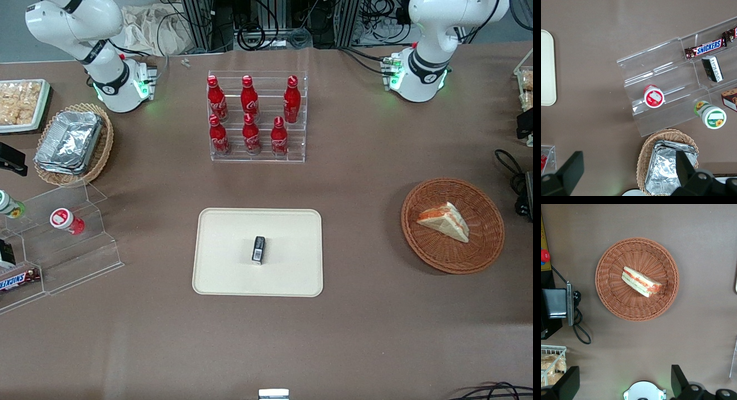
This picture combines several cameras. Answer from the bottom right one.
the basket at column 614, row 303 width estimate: 29 centimeters
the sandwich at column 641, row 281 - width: 6 centimeters
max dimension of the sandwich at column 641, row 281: 15 centimeters
